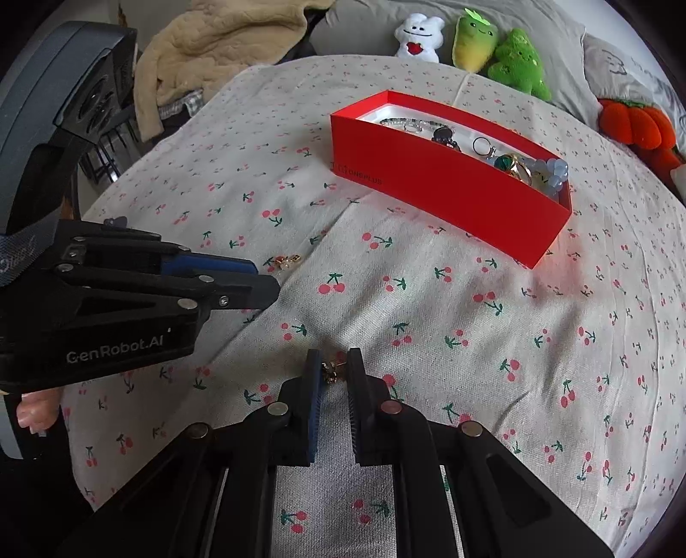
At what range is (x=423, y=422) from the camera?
65 mm

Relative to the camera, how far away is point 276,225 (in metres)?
0.183

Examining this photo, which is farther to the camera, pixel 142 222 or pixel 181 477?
pixel 142 222

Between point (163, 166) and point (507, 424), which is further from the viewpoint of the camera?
point (163, 166)

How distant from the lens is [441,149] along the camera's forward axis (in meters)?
0.139

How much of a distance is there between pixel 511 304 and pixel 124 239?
21.9 centimetres

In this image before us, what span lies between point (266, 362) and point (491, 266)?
0.147 meters

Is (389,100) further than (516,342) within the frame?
Yes

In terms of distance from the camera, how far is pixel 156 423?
0.103m

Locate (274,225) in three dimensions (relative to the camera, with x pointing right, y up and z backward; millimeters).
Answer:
(-44, 46, -183)

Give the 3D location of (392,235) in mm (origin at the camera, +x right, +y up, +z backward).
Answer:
(37, 36, -167)

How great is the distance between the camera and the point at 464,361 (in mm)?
119

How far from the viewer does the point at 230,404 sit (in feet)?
0.361

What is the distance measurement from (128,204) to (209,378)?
300 mm

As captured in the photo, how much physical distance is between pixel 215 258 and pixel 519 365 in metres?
0.172

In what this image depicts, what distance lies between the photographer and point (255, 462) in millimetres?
51

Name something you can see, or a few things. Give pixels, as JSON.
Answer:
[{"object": "orange pumpkin plush", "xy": [634, 125]}, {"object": "beige blanket", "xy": [223, 43]}]

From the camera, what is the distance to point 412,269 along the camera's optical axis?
0.153 m
